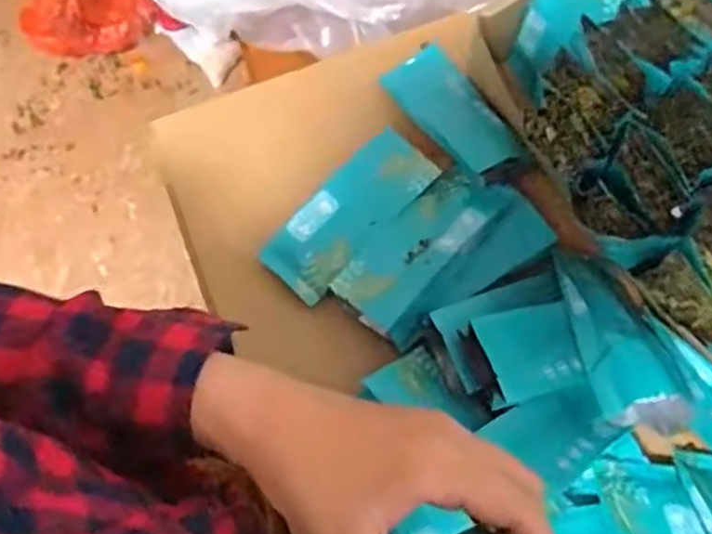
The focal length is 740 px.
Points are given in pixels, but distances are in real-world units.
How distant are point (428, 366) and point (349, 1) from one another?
327 millimetres

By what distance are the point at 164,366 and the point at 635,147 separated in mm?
285

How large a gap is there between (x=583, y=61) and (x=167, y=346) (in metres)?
0.286

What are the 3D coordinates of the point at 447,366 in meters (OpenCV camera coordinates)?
(0.058, 0.063, 0.470)

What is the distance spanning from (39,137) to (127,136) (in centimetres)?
15.0

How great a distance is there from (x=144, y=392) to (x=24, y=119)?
1.108 m

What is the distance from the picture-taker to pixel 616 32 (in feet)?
1.445

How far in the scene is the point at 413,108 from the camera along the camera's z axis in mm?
551

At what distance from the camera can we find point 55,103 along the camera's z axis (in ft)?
4.246

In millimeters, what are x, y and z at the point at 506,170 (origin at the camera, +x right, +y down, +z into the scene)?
(104, -67, 511)

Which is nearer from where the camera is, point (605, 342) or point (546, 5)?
point (605, 342)

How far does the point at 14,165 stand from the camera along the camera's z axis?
126.2 cm

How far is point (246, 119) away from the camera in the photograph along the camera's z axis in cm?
57.0

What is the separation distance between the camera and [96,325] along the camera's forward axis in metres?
0.352

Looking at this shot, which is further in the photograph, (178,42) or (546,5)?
(178,42)

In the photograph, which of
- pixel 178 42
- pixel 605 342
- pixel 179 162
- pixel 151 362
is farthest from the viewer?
pixel 178 42

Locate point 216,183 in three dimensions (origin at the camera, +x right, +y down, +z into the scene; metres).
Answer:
(-0.105, -0.063, 0.556)

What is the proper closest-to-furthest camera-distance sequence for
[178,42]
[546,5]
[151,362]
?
[151,362] → [546,5] → [178,42]

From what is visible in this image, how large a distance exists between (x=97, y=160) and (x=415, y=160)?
893mm

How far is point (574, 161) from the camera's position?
1.330 feet

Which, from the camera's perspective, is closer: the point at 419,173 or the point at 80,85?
the point at 419,173

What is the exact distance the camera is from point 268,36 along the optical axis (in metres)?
0.742

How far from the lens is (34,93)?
4.313ft
